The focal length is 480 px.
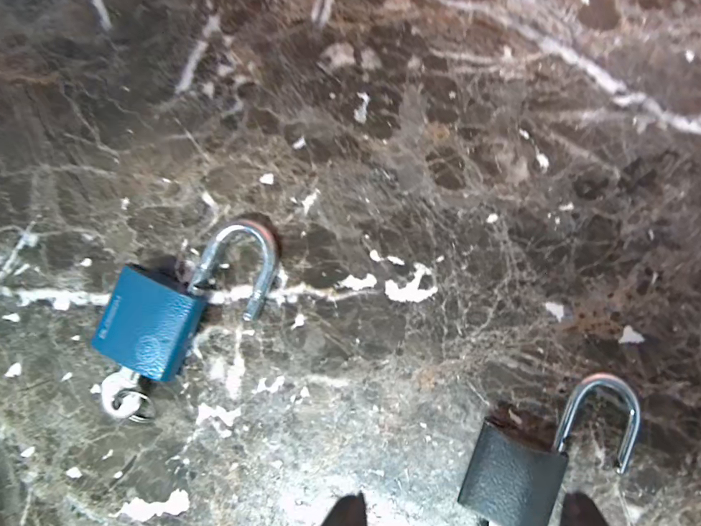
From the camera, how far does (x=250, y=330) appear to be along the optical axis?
0.719ft

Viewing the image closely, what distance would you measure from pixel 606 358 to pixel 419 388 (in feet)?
0.23

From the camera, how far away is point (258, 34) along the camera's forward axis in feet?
0.77

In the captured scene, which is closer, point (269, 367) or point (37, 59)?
point (269, 367)

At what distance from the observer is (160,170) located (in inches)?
9.66

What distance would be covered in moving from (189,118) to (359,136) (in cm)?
8.4

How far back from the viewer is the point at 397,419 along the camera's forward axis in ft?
0.62

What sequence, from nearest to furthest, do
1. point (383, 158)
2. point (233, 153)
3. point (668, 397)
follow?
point (668, 397) → point (383, 158) → point (233, 153)

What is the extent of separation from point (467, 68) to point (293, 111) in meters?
0.08

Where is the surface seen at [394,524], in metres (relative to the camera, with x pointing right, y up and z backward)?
(0.018, -0.092, -0.186)

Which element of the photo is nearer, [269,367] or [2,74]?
[269,367]

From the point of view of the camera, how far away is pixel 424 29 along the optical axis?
0.20m

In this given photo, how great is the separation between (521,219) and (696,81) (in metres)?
0.08

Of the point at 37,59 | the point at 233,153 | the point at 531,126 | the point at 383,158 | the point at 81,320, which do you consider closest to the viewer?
the point at 531,126

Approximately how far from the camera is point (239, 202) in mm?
228

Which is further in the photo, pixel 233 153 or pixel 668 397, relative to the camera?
pixel 233 153

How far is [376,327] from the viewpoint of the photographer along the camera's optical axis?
19.7 cm

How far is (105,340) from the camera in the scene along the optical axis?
227mm

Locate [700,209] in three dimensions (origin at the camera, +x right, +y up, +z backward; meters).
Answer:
(0.127, 0.018, -0.152)

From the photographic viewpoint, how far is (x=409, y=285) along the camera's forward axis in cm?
19.3

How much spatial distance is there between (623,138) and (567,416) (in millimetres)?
99

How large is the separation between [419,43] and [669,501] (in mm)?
191

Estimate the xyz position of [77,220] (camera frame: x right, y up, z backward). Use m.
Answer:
(-0.123, 0.020, -0.260)
